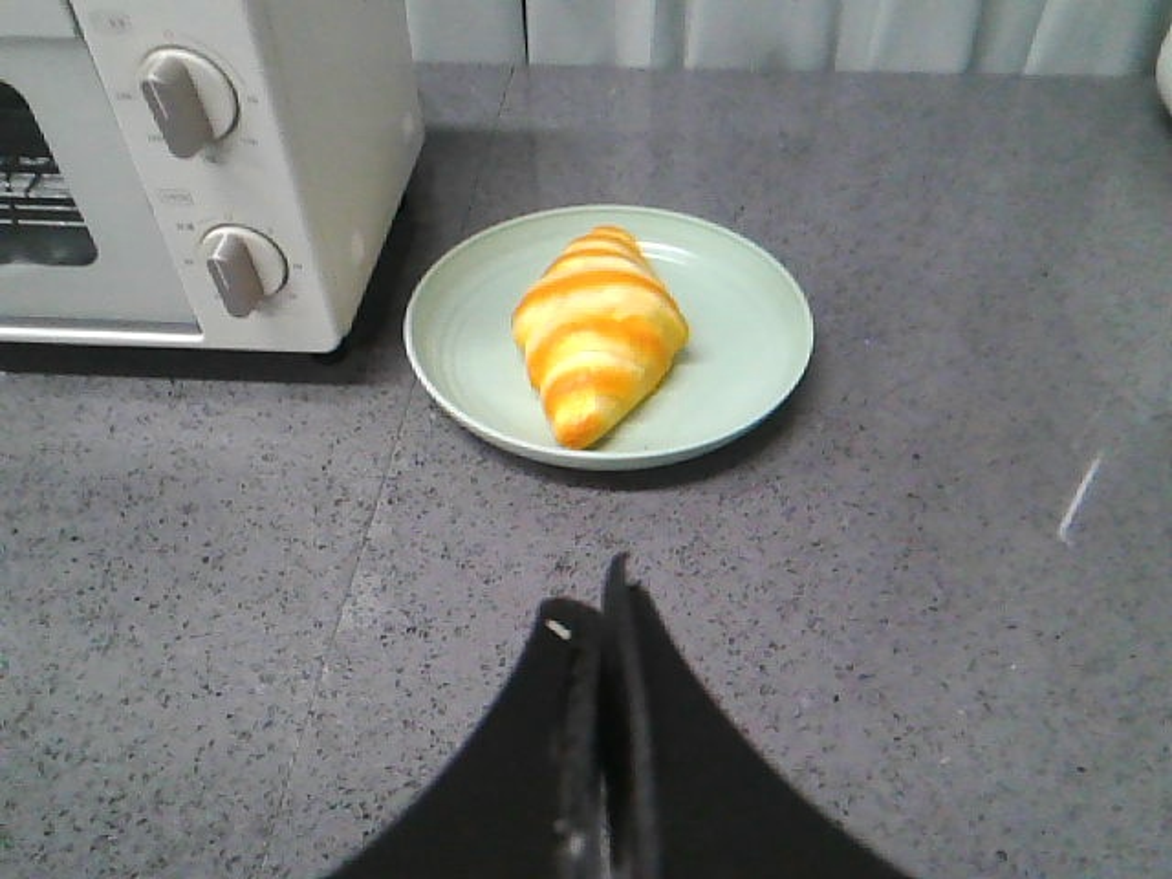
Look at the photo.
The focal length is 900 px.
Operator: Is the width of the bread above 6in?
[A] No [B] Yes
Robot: [A]
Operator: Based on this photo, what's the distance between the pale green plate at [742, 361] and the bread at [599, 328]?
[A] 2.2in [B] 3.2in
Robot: [B]
